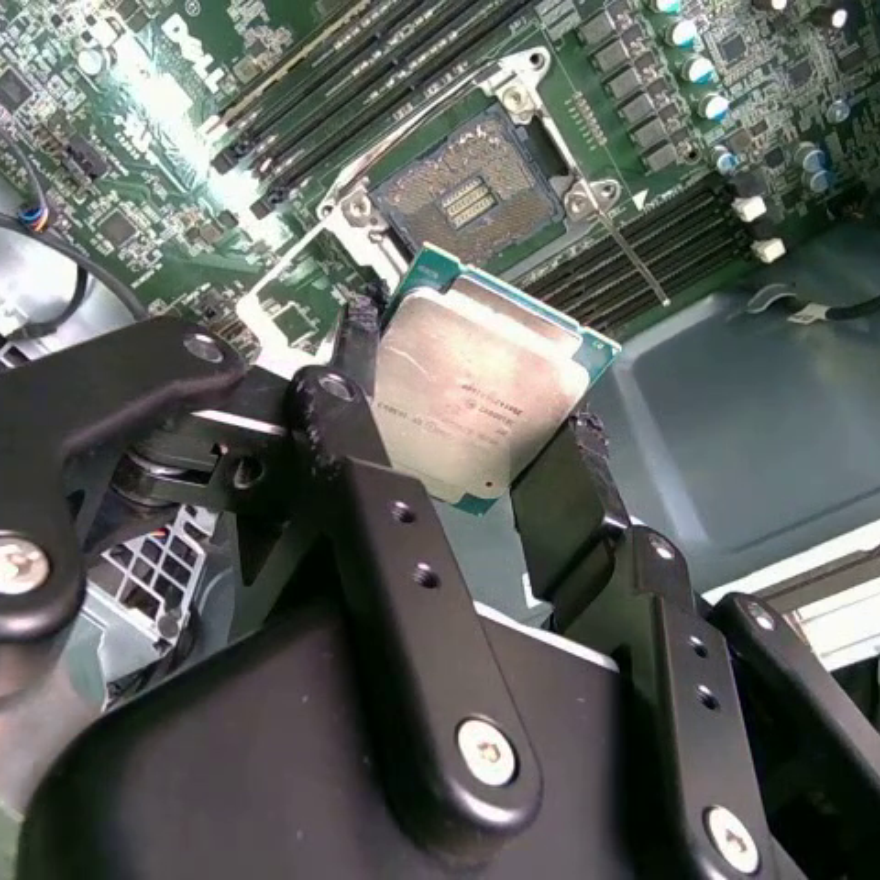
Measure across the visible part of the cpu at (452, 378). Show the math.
Actual span ≈ 4.2 cm
Endpoints: (379, 339), (553, 434)
Span in the image = sqrt((553 - 379)^2 + (434 - 339)^2) = 198 px
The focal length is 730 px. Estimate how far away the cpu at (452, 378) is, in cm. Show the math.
Distance = focal length * actual span / span in the image = 730 * 4.2 / 198 = 15.5 cm
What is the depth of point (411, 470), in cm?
15.8
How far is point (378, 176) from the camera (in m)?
0.277
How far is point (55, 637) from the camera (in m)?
0.061
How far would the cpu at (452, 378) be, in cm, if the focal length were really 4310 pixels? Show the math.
Distance = focal length * actual span / span in the image = 4310 * 4.2 / 198 = 91.4 cm
